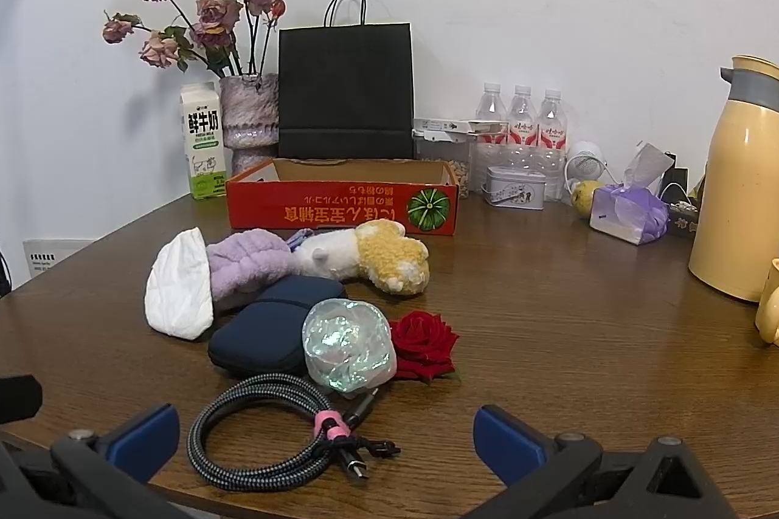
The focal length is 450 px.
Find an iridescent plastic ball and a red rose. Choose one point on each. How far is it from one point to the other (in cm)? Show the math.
Iridescent plastic ball: pixel (348, 343), depth: about 26.6 cm
Red rose: pixel (422, 343), depth: about 30.7 cm
Difference in the image plane: about 5.3 cm
Depth difference = 30.7 - 26.6 = 4.1 cm
Straight-line distance = sqrt(difference in the image plane^2 + depth difference^2) = sqrt(5.3^2 + 4.1^2) = 6.7 cm
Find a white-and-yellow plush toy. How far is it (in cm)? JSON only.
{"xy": [376, 255], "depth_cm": 41.9}
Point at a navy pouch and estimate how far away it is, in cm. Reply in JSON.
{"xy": [269, 328], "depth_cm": 32.5}
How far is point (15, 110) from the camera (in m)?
1.056
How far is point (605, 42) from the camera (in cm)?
66.2
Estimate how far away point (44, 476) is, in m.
0.072
